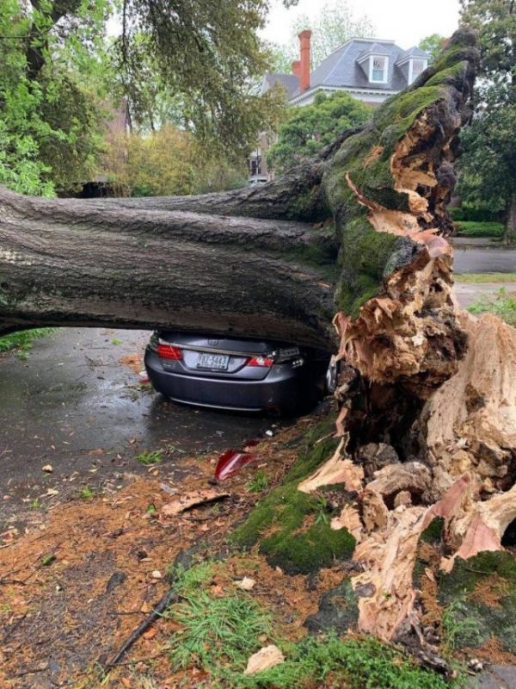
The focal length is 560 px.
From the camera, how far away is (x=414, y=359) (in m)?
2.68

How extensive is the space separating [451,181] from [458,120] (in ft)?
1.17

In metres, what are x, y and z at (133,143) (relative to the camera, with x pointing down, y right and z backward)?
(-9.30, -5.76, -25.94)

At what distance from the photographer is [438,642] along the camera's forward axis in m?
1.96

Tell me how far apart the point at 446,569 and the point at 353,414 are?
101 cm

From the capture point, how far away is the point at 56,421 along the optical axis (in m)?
4.99

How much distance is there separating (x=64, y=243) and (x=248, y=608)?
10.4ft

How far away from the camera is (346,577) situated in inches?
90.0

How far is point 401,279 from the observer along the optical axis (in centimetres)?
271

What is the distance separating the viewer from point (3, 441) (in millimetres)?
4543

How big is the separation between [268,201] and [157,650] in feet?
11.2

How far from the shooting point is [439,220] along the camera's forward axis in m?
3.30

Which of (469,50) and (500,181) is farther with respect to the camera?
(500,181)

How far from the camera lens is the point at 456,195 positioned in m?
29.6

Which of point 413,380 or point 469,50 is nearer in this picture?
point 413,380

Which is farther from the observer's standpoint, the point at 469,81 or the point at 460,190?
the point at 460,190

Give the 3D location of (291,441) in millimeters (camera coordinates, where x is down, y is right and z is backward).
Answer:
(747, 256, -4324)

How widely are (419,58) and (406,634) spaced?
41328 mm

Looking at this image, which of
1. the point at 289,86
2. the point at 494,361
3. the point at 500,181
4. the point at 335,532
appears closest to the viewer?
the point at 335,532

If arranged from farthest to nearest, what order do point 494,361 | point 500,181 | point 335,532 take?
1. point 500,181
2. point 494,361
3. point 335,532

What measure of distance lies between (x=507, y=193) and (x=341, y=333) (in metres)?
25.5

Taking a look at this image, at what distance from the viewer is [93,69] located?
9320mm

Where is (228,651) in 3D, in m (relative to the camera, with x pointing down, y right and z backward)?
(1.12, -0.11, -2.05)
